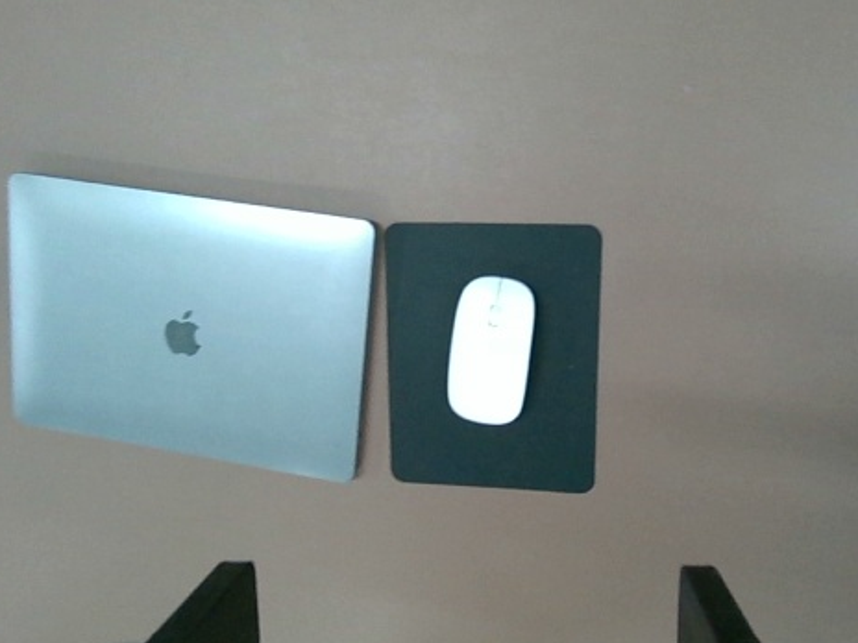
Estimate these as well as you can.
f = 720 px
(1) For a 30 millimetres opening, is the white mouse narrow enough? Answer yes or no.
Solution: no
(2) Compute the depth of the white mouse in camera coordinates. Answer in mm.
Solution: 520 millimetres
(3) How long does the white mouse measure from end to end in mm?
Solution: 111 millimetres
